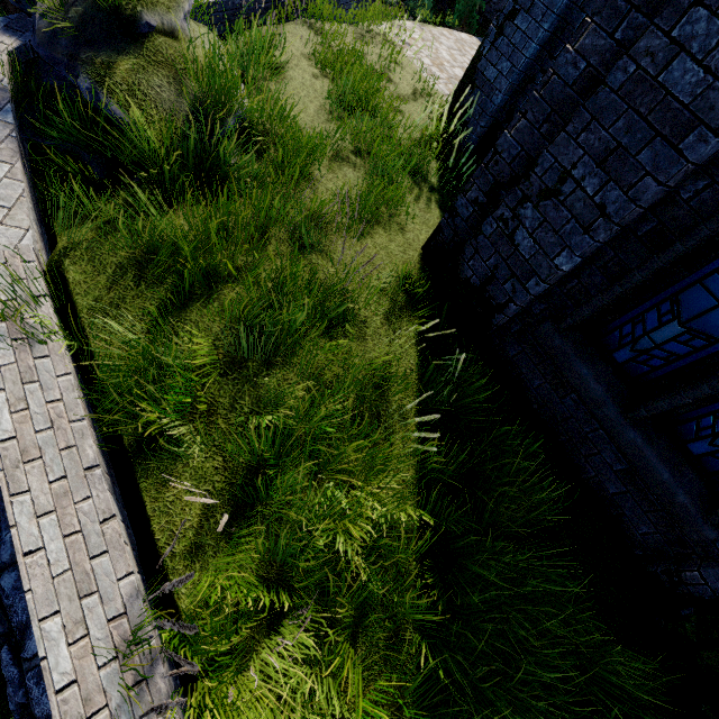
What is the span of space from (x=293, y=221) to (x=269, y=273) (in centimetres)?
83

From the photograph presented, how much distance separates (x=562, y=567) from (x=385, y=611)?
1.87 metres

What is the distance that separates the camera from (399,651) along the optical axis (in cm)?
263

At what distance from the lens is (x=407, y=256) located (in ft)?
15.8

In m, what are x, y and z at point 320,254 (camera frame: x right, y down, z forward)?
(-0.46, -1.25, 4.27)

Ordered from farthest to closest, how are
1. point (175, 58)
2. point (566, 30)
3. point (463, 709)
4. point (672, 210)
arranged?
1. point (566, 30)
2. point (175, 58)
3. point (672, 210)
4. point (463, 709)

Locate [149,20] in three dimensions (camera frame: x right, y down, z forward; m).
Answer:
(-2.33, -3.77, 4.00)

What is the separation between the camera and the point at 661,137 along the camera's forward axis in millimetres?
2627

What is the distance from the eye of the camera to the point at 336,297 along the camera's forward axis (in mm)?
3852

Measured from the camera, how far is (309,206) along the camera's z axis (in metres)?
4.63

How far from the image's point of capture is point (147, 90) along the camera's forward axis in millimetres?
3920

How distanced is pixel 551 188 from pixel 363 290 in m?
2.00

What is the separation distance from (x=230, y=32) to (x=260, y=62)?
2805 mm

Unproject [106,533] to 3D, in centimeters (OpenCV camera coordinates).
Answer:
(-164, 112, 232)

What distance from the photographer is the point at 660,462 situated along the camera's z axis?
331cm

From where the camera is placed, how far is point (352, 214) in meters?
4.51

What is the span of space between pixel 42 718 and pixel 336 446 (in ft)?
9.37

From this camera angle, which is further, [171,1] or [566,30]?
[566,30]

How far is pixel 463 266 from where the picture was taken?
4270mm

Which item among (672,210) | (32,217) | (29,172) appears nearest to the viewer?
(672,210)

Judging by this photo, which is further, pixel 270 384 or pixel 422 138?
pixel 422 138

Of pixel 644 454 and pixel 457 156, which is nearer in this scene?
pixel 644 454

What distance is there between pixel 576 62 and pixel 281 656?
5112 millimetres
